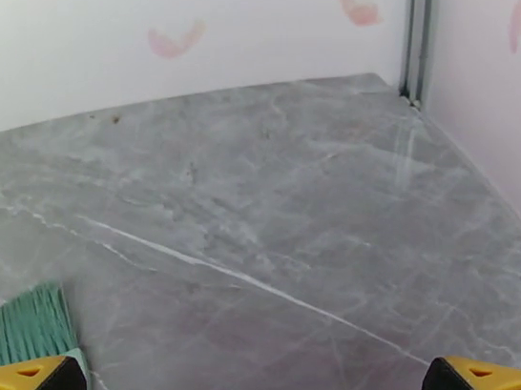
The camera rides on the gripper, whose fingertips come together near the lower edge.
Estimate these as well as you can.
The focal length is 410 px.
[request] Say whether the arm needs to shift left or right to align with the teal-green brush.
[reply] left
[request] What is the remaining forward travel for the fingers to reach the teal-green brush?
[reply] 9.8cm
